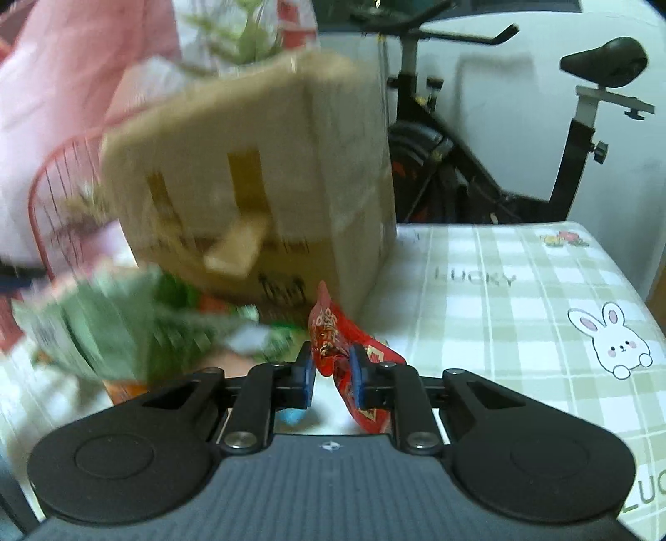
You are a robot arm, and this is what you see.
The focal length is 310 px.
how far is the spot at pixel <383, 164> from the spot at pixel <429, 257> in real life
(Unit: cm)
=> 12.5
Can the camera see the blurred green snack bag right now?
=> yes
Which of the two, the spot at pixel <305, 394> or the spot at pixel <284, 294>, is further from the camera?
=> spot at pixel <284, 294>
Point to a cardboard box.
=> <267, 179>
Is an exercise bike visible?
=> yes
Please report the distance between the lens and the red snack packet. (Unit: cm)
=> 12.2
